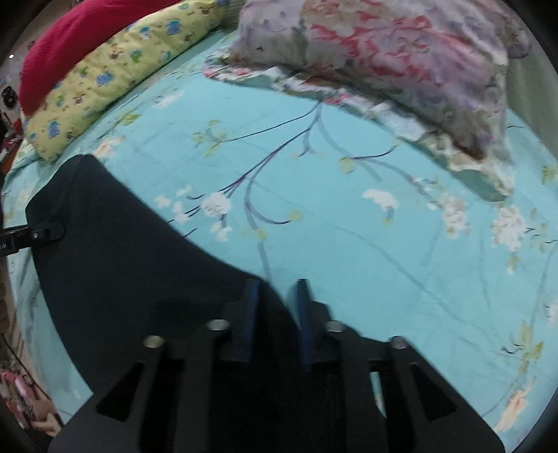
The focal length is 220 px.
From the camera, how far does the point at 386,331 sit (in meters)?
0.114

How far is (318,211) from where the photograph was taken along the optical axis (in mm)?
150

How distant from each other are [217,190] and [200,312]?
0.094m

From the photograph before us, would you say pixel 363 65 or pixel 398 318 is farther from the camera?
pixel 363 65

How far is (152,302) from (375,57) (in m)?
0.280

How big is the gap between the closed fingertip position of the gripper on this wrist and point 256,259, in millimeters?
25

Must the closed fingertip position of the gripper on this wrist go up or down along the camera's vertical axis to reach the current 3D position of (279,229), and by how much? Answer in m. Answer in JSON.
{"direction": "up", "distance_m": 0.036}

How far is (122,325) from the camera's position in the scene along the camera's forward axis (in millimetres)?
106

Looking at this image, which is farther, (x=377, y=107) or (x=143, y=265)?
(x=377, y=107)

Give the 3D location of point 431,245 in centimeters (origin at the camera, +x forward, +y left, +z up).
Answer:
(13.3, -11.8, -1.2)

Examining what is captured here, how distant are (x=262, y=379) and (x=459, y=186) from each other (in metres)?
0.227

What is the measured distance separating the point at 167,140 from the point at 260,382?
235 mm

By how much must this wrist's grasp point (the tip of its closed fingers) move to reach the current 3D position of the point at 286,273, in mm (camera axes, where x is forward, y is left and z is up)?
(6, -5, 8)

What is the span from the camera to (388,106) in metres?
0.177

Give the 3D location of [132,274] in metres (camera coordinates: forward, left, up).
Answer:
(0.123, 0.101, -0.031)

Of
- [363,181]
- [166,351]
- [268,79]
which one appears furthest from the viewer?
[268,79]

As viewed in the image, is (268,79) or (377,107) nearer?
(377,107)

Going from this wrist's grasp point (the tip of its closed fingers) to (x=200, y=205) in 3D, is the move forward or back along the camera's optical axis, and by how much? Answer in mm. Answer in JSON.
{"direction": "forward", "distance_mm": 32}

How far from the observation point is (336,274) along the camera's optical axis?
132mm

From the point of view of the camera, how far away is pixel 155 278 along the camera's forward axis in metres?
0.124

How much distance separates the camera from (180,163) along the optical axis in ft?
0.595

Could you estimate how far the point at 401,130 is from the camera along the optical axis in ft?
0.556

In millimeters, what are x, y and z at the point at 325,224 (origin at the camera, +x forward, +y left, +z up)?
(145, -33, 3)

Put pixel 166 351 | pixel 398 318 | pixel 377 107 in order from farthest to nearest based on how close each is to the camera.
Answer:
1. pixel 377 107
2. pixel 398 318
3. pixel 166 351

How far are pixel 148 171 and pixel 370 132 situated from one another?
221mm

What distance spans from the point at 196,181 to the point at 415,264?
0.185 meters

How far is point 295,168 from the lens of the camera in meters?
0.166
